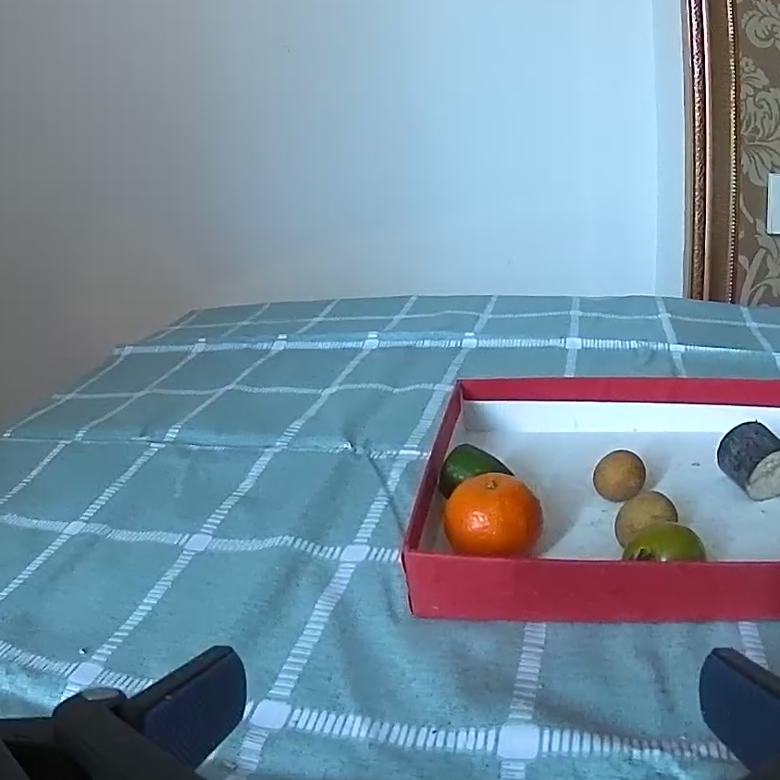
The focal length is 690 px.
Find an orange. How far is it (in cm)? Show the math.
Pixel: (494, 514)
Endpoints: (444, 514), (541, 514)
Size in pixels = 541 - 444 = 97 px
Actual size ≈ 4.2 cm
Distance from the camera = focal length · actual size / size in pixels = 690 · 4.2 / 97 = 29.9 cm
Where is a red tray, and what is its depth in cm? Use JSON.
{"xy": [761, 569], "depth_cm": 24.7}
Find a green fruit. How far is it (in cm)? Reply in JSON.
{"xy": [659, 544], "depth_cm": 26.6}
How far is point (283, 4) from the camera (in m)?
0.741
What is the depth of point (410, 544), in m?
0.276
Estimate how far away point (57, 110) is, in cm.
75.3
